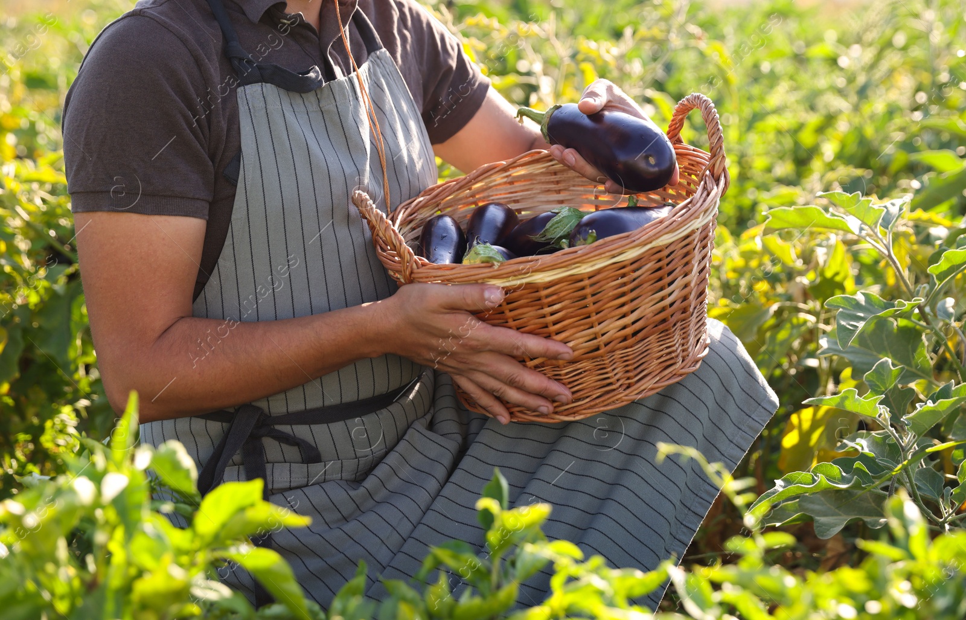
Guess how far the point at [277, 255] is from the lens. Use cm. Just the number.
118.4

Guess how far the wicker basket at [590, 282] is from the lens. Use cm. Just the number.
107.0

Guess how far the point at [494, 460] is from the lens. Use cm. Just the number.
119.0

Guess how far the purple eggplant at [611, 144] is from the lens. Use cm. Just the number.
125.5

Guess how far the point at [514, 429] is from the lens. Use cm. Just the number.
120.8

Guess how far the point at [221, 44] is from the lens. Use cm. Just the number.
116.9

